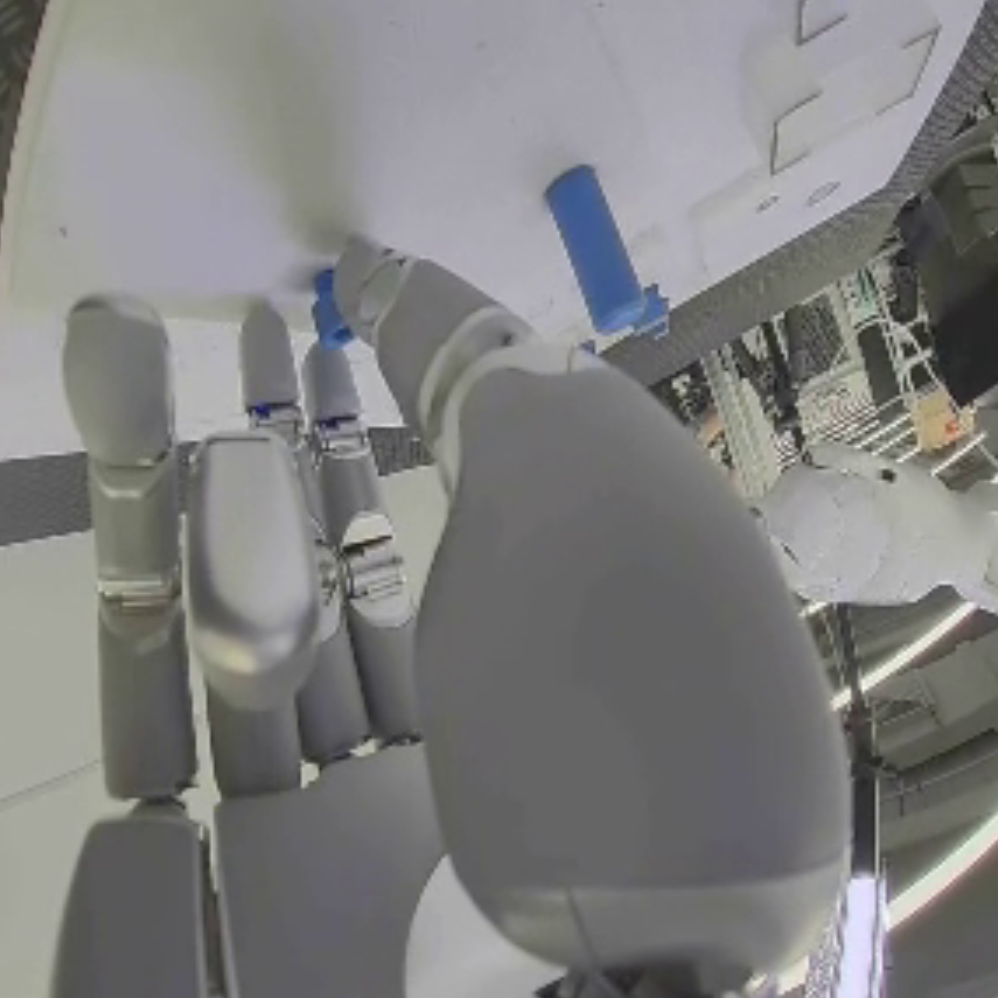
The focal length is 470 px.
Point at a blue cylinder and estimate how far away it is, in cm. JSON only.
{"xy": [597, 253], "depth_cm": 12.0}
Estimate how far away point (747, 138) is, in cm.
14.4
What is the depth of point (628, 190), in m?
0.158
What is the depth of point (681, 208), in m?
0.184
